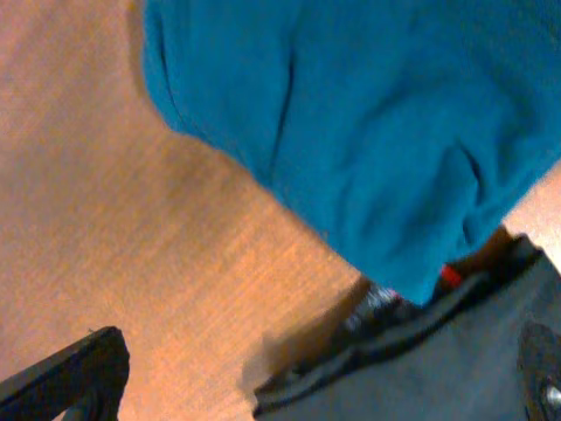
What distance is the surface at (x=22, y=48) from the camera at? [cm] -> About 31.2cm from the camera.
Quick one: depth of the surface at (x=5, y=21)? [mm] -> Close to 315mm.
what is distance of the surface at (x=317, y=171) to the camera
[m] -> That's 0.211m.
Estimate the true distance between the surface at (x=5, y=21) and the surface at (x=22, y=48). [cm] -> My estimate is 2.7cm.
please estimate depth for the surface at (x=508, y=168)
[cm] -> Approximately 19.7cm.
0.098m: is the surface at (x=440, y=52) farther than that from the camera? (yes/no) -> yes
